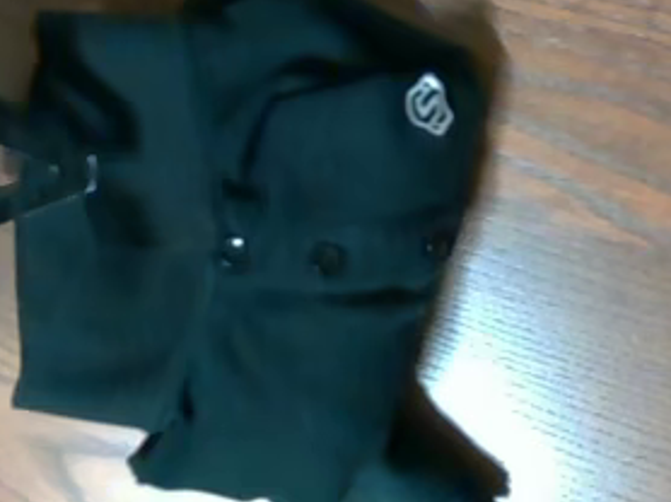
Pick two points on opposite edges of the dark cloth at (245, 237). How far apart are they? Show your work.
Real span ≈ 18.5 cm
Opposite edges: (17, 234), (454, 240)
Apparent span = √((454 - 17)² + (240 - 234)²) = 437 px
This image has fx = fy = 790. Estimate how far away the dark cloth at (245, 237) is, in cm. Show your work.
Distance = focal length · real span / apparent span = 790 · 18.5 / 437 = 33.4 cm
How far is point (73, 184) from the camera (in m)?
0.302
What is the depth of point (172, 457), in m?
0.347
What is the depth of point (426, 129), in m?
0.293
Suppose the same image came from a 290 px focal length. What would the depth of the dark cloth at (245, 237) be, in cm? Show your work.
Distance = focal length · real span / apparent span = 290 · 18.5 / 437 = 12.3 cm
